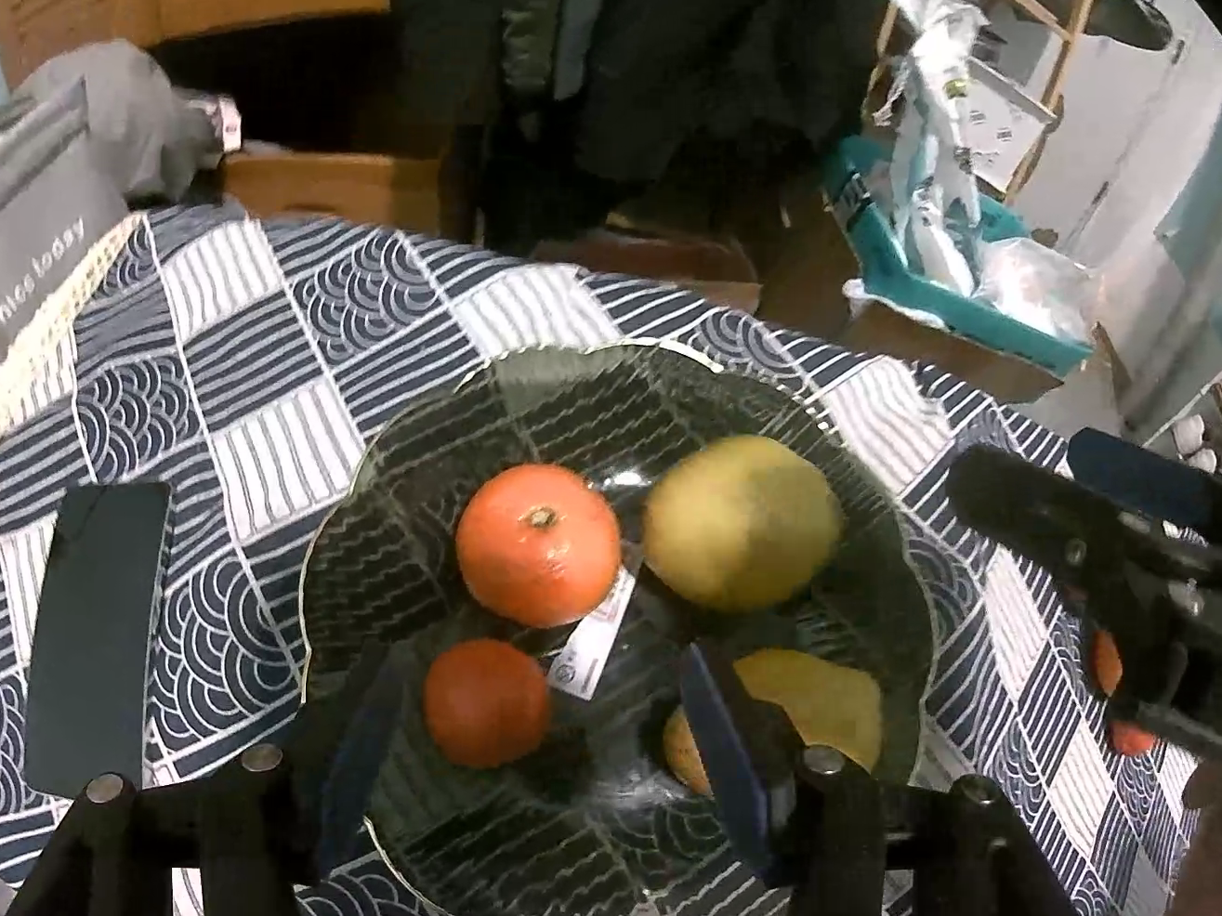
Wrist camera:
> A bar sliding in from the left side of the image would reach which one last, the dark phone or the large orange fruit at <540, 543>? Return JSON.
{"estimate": "the large orange fruit"}
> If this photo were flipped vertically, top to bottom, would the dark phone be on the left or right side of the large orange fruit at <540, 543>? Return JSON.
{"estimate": "left"}
